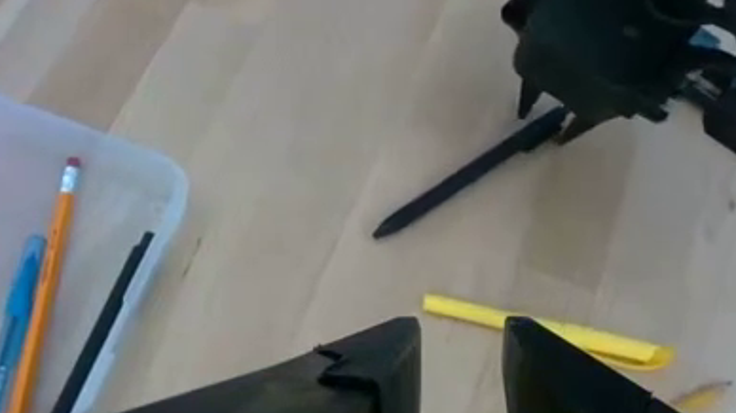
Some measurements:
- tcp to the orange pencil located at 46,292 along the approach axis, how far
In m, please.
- 0.176 m.
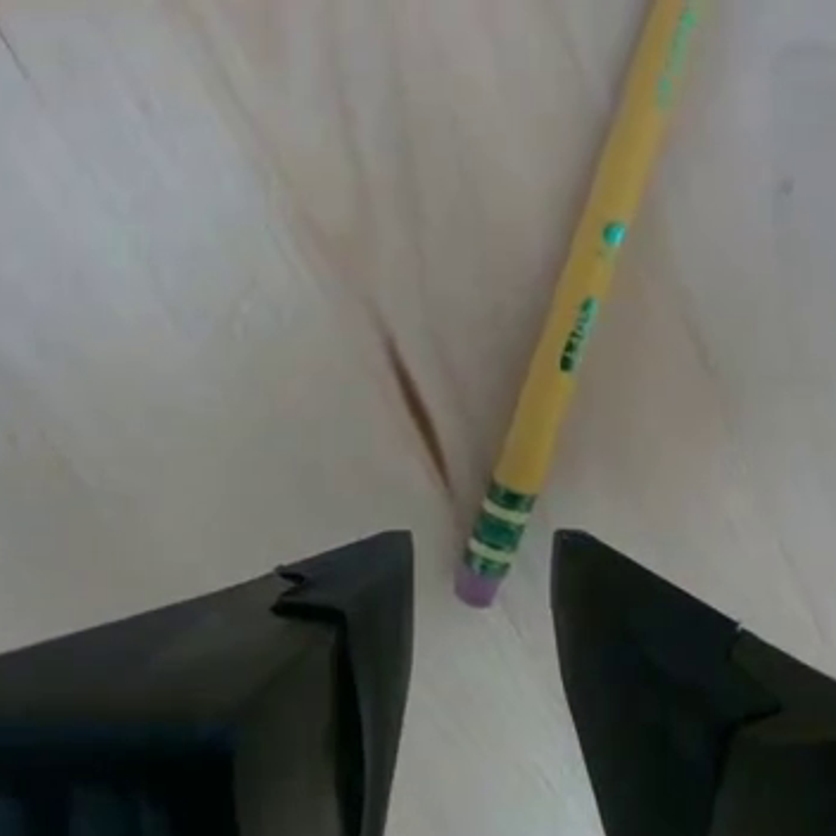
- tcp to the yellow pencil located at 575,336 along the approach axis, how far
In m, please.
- 0.014 m.
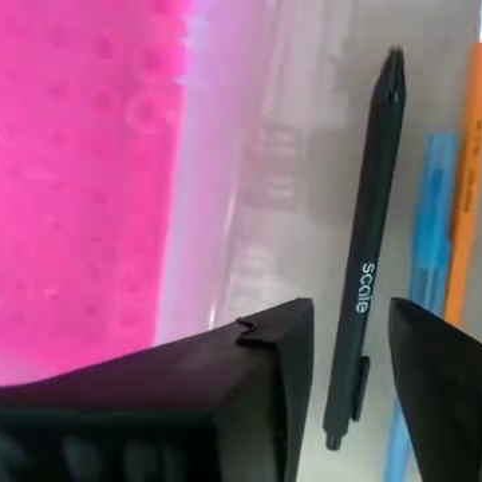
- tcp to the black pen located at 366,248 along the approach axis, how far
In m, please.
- 0.034 m.
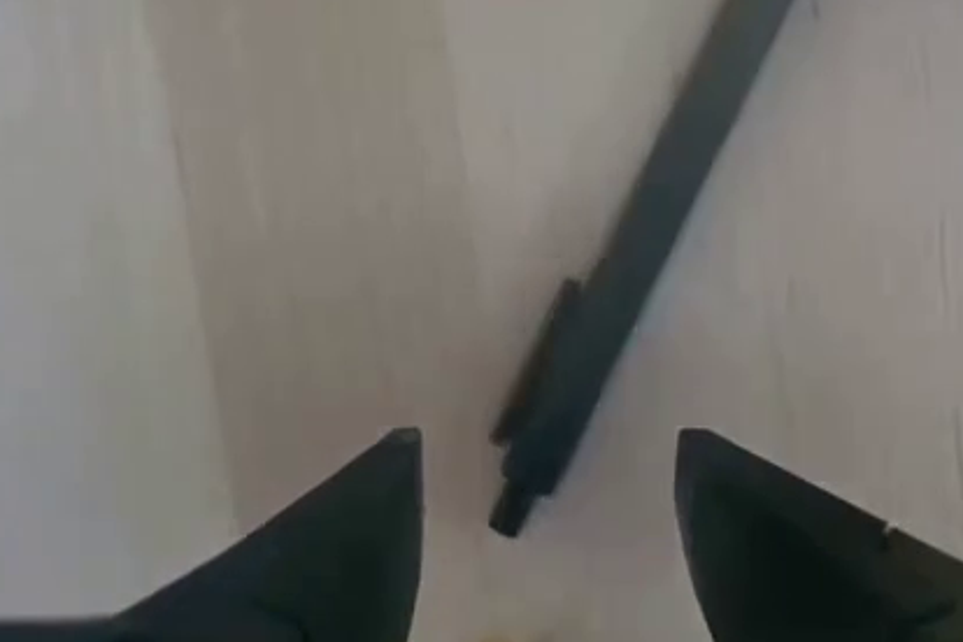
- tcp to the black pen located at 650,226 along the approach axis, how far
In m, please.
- 0.025 m.
